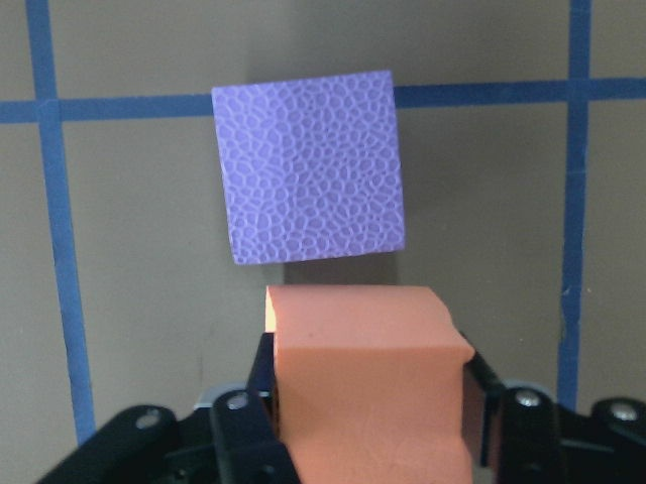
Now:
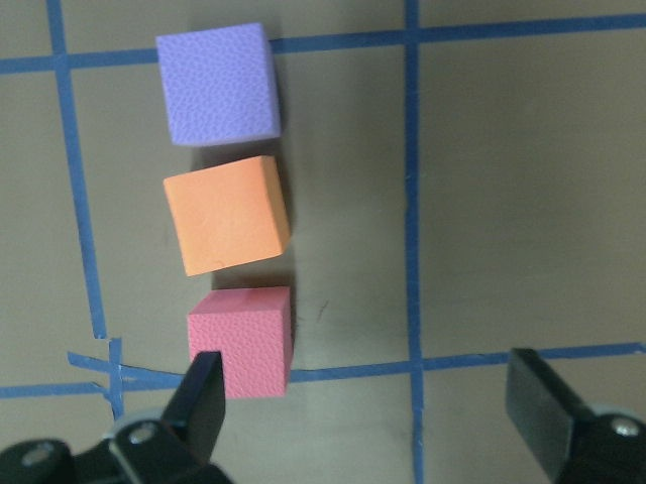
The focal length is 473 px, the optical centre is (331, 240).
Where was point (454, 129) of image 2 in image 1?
[631, 226]
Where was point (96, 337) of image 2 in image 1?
out of view
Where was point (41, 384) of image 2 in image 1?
out of view
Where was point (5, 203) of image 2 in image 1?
out of view
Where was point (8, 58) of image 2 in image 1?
out of view
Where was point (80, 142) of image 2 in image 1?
[72, 231]
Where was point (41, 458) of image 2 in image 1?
on the gripper
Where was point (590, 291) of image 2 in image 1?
out of view
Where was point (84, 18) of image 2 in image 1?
[87, 47]
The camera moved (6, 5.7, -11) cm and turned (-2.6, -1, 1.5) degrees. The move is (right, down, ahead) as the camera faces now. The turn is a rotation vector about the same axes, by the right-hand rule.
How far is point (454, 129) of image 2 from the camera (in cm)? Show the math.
Match in image 1: (631, 226)
Lens distortion: small
Corrected for the turn = (631, 226) rotated by (2.6, 1, -1.5) degrees = (643, 196)
Disparity in x = 643 − 454 = 189 px
Pixels from centre = 643 − 331 = 312 px
Depth = (focal length × move right − pixels from centre × move ahead) / disparity = (473 × 6 − 312 × (-11)) / 189 = (2838 − (-3432)) / 189 = 6270 / 189 = 33.2 cm
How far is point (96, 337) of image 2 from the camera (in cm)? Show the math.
Match in image 1: out of view, so can't triangulate
Estimated depth ≈ 35.5 cm
